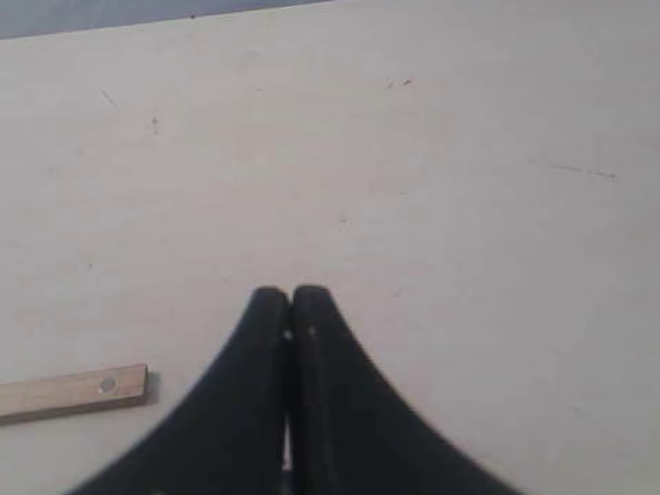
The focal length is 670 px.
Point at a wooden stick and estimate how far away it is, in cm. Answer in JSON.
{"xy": [119, 386], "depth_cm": 32.4}
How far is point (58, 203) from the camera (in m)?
0.454
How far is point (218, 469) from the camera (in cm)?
6.5
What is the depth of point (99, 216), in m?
0.438
